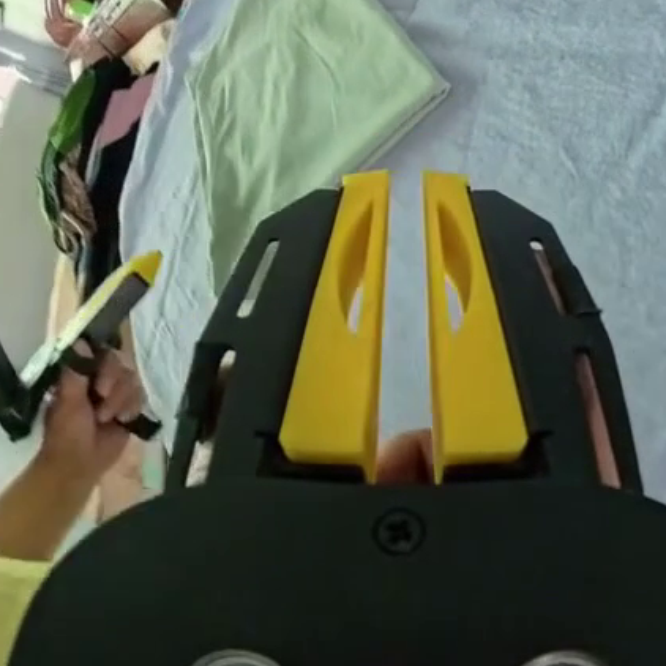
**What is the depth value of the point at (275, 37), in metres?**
I'd say 0.411 m.

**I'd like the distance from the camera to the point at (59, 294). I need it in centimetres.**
249.6 cm or so.

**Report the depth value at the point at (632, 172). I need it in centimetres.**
18.7 cm or so.

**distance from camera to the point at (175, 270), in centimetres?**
That's 57.3 cm.

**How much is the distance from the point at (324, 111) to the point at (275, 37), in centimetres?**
I'd say 15.2 cm.

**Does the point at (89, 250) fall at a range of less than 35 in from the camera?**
No.

